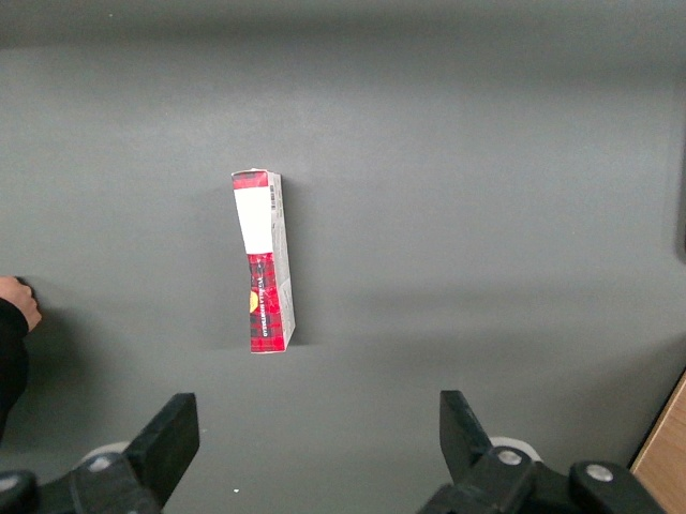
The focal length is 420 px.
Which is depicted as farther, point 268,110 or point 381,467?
point 381,467

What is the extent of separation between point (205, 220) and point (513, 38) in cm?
44.7

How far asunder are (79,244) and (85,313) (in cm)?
9.5

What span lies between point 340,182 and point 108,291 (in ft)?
1.13

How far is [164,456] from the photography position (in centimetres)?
11.4

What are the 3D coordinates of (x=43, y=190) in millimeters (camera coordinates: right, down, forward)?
(-391, -94, 534)

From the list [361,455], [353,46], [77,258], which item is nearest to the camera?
[353,46]

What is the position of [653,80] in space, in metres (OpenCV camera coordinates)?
(0.383, -0.227, 0.516)

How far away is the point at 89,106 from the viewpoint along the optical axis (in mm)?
516

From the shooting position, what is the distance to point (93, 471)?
93 mm

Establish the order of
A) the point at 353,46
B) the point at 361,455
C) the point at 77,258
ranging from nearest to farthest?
the point at 353,46
the point at 77,258
the point at 361,455

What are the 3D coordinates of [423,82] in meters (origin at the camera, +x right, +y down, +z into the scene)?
(0.096, -0.222, 0.512)

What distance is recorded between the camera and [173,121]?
51.9 cm

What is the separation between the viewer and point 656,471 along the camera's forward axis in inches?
22.73

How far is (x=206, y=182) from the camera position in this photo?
53.3 cm

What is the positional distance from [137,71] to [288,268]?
1.004 ft

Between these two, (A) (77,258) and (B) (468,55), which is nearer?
(B) (468,55)

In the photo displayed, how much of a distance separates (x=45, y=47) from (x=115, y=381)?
43.9cm

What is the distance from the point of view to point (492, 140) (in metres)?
0.53

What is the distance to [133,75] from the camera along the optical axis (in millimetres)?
509

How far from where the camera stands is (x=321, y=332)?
0.57 m

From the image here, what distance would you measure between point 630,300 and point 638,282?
0.087 ft

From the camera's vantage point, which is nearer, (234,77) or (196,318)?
(234,77)
